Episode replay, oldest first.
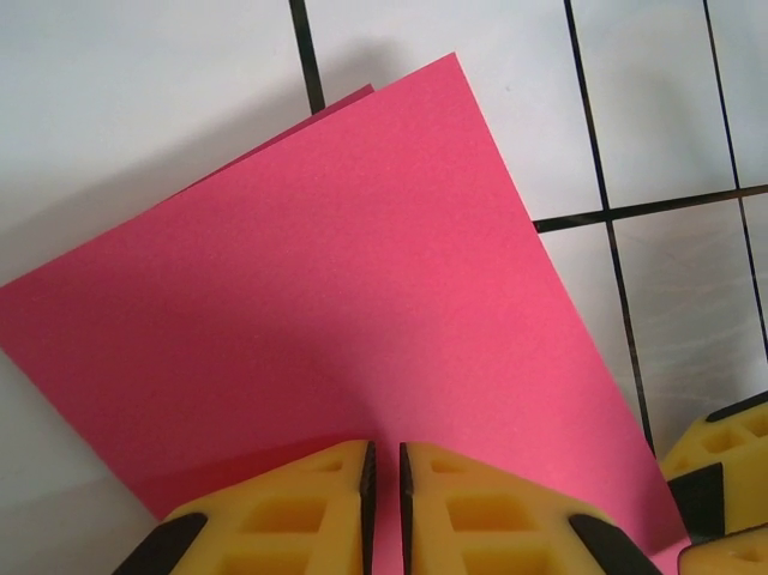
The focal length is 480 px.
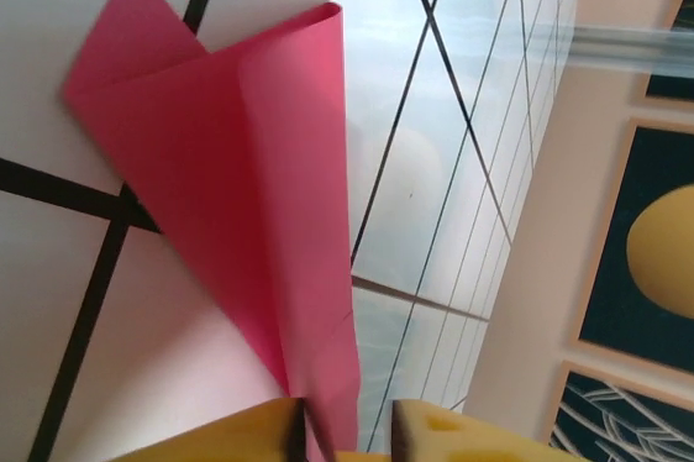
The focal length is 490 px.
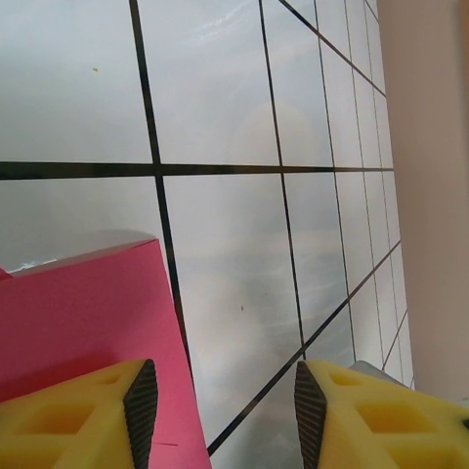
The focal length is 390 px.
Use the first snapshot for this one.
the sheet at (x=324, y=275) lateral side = Left.
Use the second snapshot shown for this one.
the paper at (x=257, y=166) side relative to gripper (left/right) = Left.
